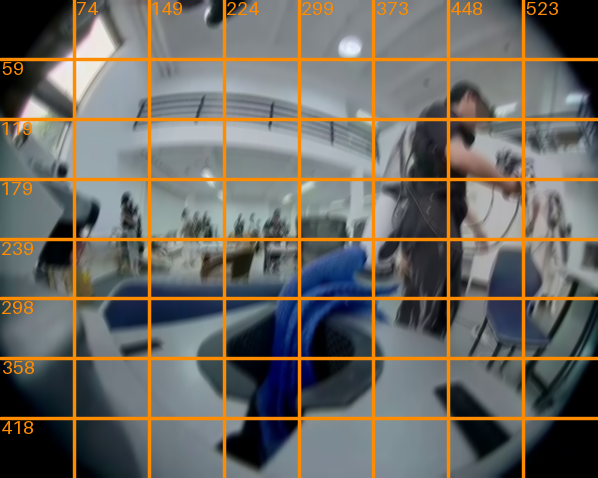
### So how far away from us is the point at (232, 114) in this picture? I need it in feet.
7.2 ft

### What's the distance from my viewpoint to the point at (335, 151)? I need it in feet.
9.3 ft

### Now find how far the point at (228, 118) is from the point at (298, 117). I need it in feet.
5.0 ft

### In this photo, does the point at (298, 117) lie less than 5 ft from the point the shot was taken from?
no

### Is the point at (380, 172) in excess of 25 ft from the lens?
no

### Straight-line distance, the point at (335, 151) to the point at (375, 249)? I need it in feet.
9.8 ft

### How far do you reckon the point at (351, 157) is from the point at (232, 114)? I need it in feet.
9.2 ft

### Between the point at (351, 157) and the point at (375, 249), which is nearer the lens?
the point at (375, 249)

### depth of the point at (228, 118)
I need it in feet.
7.1 ft

